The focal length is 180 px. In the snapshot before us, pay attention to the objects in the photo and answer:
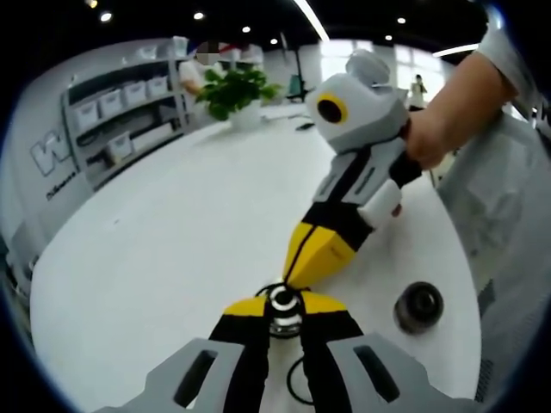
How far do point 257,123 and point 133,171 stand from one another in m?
0.596

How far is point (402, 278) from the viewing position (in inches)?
5.22

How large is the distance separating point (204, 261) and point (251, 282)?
0.063 m

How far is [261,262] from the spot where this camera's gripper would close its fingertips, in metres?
0.063

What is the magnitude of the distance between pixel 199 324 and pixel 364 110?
0.214 metres

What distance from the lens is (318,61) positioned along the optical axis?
3.306 metres

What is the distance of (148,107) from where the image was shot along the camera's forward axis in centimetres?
170.3

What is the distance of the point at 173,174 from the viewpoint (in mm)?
429

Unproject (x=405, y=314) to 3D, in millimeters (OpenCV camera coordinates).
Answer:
(89, 74, 92)

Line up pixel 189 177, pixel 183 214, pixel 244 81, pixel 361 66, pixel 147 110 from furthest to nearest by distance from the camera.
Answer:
pixel 147 110
pixel 244 81
pixel 189 177
pixel 183 214
pixel 361 66

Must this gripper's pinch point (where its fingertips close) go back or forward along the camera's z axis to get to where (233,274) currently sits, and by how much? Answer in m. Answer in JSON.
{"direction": "forward", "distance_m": 0.050}

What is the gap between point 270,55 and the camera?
3.317 metres

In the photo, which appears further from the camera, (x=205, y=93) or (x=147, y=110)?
(x=147, y=110)

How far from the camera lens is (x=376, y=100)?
0.099 metres

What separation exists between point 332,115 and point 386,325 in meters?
0.172

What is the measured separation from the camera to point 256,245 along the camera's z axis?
19.3 centimetres

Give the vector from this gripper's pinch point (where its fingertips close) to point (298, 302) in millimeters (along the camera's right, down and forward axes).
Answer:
(9, 6, 3)

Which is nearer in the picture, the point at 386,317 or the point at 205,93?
the point at 386,317

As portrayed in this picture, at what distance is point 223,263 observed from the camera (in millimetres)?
177

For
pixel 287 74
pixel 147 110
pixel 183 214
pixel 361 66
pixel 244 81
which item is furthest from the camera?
pixel 287 74

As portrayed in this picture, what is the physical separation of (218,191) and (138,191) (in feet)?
0.964

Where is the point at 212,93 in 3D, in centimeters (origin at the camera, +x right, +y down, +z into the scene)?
(-27.0, -46.6, 57.8)

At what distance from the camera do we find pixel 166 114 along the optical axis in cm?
202.7

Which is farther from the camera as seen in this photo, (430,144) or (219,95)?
(219,95)

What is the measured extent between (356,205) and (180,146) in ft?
2.839

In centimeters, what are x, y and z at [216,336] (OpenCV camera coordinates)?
(-2.7, 5.3, 6.0)

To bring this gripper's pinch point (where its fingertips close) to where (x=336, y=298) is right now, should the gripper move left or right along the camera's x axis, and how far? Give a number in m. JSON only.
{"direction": "right", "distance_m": 0.042}
